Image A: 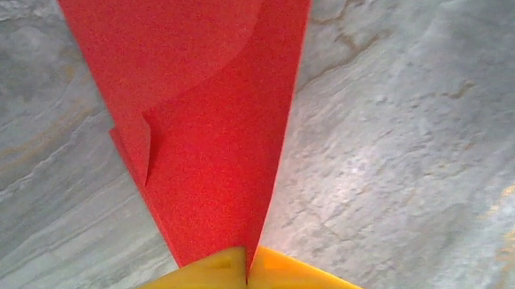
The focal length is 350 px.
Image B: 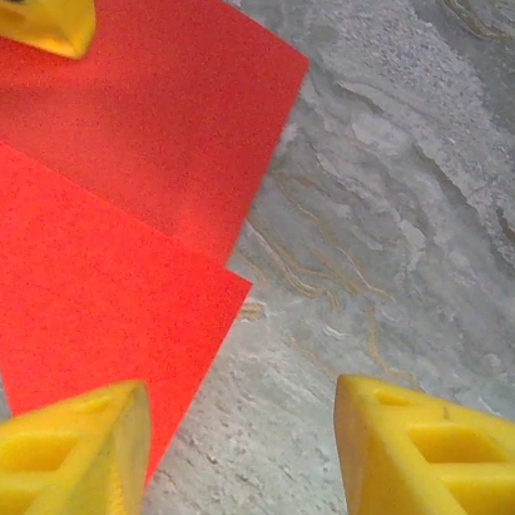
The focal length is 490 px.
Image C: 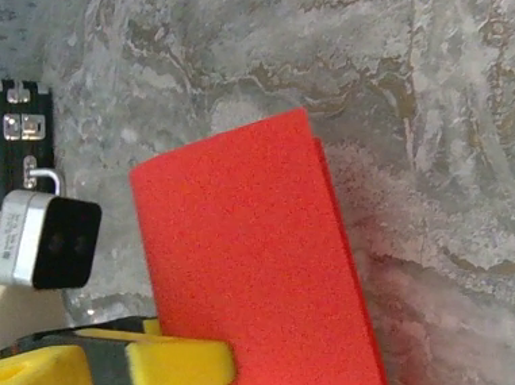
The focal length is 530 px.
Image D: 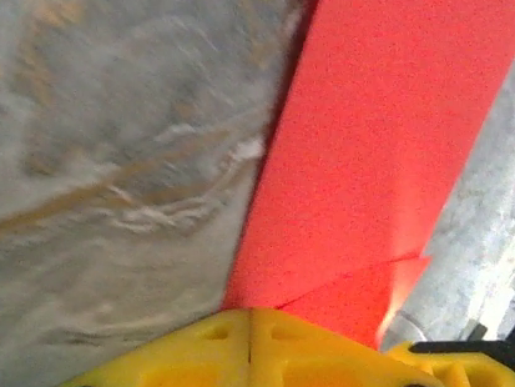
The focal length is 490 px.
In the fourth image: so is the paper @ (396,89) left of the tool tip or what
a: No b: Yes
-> a
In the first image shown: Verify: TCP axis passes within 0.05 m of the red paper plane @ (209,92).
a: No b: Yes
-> b
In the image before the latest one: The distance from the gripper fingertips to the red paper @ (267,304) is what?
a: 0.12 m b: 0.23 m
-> a
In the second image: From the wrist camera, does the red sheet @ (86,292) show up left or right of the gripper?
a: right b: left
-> b
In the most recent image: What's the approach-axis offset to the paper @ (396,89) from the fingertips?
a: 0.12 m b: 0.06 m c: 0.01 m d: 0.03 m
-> d
